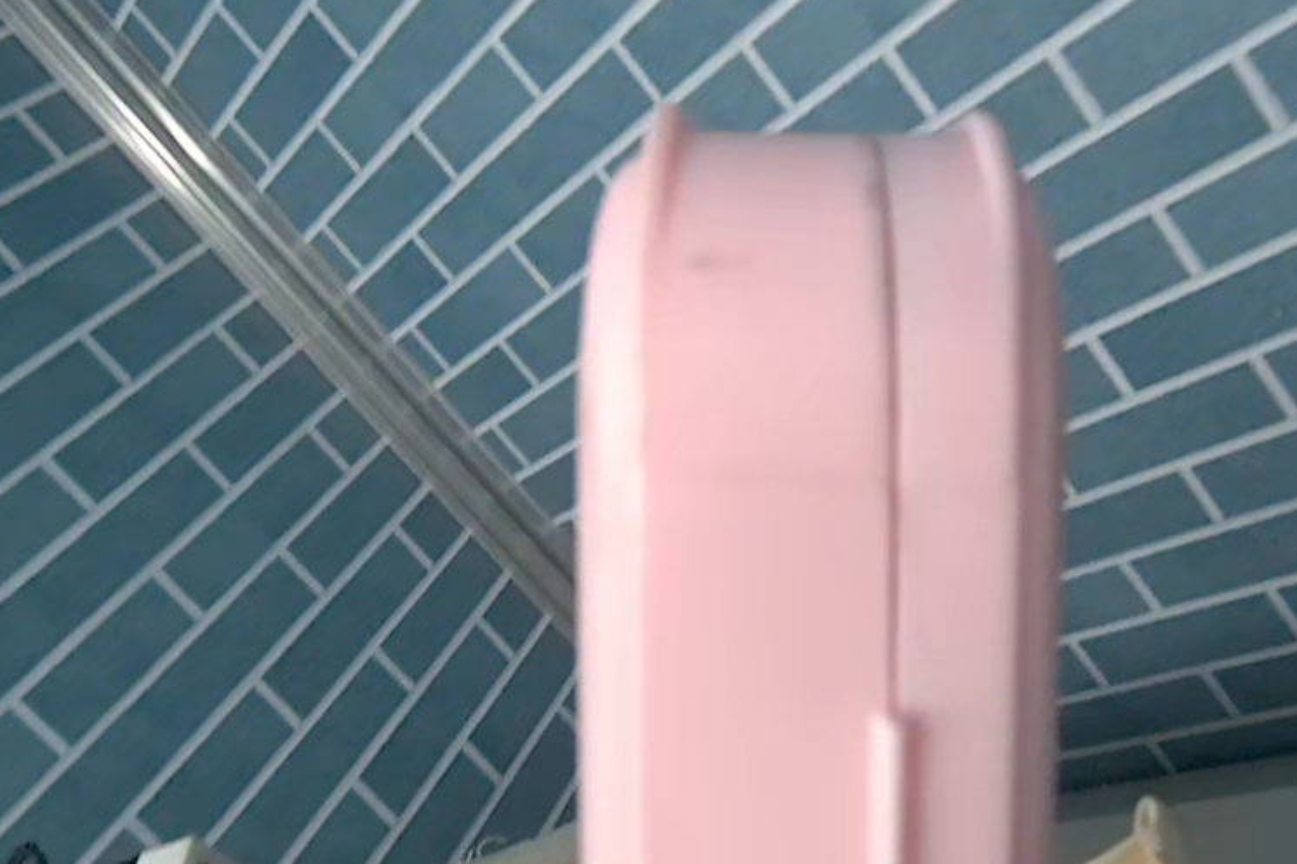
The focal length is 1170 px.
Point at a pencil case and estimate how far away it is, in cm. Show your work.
Location: (814, 595)
Edges: (579, 721), (1054, 721)
Span in pixels = 1054 − 579 = 475 px
True span ≈ 2.9 cm
Depth = focal length × true span ÷ span in pixels = 1170 × 2.9 ÷ 475 = 7.1 cm
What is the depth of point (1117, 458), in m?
0.62
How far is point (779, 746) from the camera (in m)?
0.07
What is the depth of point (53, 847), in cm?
59.6
